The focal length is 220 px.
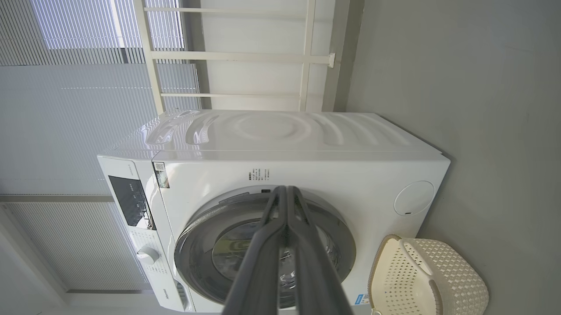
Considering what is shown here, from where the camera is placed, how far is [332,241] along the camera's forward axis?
1.701 feet

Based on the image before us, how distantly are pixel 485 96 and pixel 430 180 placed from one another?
0.206 metres

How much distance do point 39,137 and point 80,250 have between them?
933 millimetres

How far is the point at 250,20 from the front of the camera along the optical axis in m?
1.052

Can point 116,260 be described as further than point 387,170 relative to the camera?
Yes

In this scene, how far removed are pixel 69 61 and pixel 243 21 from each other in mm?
916

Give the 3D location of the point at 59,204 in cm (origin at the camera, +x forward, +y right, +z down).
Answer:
(139.8, -148.6, 32.5)

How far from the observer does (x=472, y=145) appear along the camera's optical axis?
0.453 meters

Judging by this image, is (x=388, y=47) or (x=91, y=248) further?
(x=91, y=248)

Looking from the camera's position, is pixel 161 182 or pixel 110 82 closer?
pixel 161 182

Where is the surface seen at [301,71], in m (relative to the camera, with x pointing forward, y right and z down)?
(1.135, 0.117, -0.450)

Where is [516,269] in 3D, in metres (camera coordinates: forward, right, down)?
(0.358, 0.423, 0.202)

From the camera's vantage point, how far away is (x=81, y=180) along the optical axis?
133.0 centimetres

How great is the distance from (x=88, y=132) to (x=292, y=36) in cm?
126.8

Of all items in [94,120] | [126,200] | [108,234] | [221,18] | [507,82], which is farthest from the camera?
[108,234]

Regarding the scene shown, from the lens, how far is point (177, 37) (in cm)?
104.0

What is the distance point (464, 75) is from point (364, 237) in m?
0.453

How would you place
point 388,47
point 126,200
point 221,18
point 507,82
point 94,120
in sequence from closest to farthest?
point 507,82 → point 126,200 → point 388,47 → point 221,18 → point 94,120

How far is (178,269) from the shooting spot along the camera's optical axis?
1.743 ft

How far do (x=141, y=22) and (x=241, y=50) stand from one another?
0.451 metres

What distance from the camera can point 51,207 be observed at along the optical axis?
4.614 feet

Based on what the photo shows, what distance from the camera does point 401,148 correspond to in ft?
1.693

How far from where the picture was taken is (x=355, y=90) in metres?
1.087
